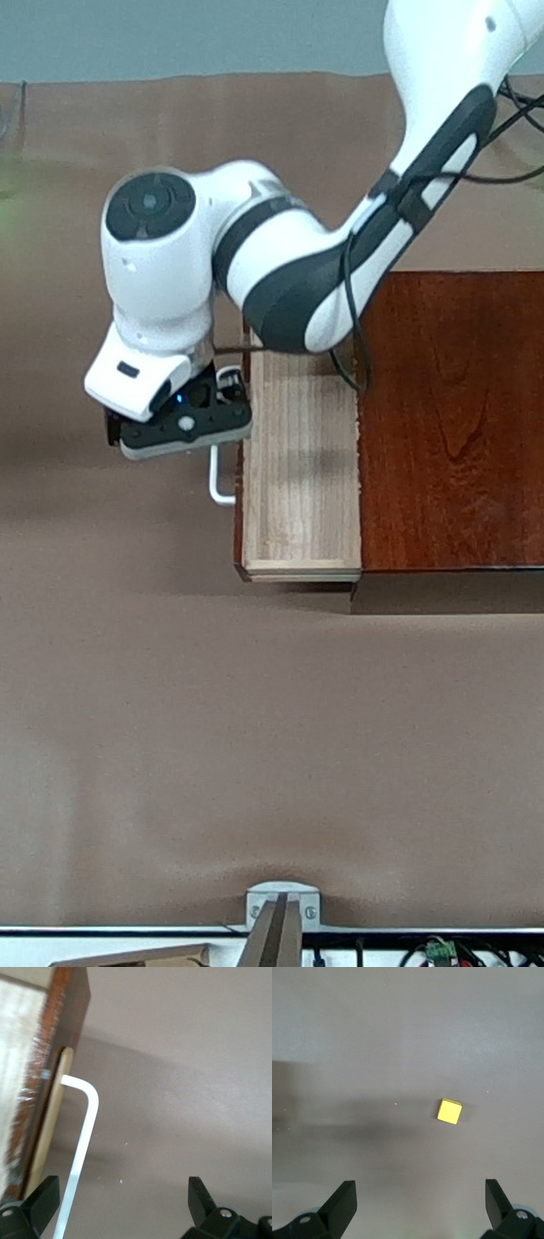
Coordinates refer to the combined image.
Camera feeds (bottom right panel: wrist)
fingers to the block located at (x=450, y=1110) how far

15.4 in

